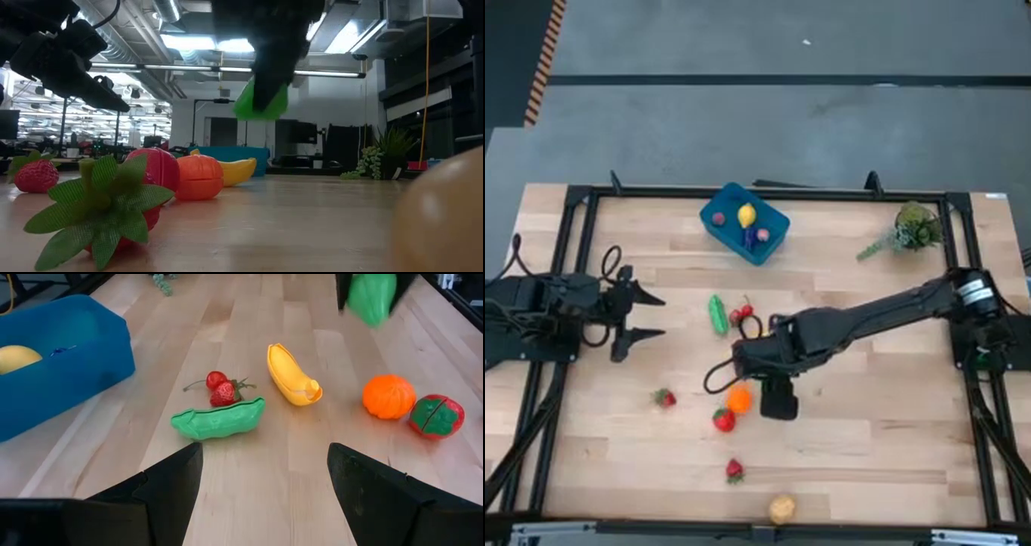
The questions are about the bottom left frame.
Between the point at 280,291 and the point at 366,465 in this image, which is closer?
the point at 366,465

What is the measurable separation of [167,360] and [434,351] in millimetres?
392

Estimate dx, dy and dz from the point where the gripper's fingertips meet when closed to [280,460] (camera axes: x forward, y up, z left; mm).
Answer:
(118, -26, -24)

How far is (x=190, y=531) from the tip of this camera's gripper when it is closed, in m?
0.11

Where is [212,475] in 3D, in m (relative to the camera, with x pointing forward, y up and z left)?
(0.216, -0.055, 0.027)

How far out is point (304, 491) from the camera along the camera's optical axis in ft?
0.68

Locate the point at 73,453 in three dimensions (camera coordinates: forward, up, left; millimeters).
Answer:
(227, -38, 159)

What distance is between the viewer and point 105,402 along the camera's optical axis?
0.916 ft

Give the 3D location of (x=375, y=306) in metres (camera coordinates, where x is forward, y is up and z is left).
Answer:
(0.237, 0.103, -0.129)

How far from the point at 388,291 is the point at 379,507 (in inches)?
9.44

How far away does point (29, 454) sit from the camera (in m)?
0.23

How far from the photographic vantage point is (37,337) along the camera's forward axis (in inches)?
12.35

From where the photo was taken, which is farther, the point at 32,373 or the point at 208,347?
the point at 208,347

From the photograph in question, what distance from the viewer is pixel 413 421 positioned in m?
0.25

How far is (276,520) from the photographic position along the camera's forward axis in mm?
191

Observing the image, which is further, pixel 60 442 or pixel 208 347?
pixel 208 347

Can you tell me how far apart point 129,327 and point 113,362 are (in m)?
0.15

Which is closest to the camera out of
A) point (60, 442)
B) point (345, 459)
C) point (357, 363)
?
point (345, 459)

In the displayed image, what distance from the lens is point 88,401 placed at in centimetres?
28.1

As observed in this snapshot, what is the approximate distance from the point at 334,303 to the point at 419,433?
311mm

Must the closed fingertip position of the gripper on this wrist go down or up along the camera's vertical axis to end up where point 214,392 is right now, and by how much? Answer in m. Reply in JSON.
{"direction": "up", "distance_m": 0.040}

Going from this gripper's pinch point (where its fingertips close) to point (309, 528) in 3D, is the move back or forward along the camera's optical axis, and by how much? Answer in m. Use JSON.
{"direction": "forward", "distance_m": 0.077}

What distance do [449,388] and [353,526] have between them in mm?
320

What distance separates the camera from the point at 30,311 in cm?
29.6

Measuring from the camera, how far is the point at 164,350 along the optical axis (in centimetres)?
35.2

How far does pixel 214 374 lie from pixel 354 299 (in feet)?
0.55

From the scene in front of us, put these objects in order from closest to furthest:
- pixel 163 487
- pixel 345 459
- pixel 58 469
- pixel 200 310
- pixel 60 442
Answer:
pixel 163 487 < pixel 345 459 < pixel 58 469 < pixel 60 442 < pixel 200 310
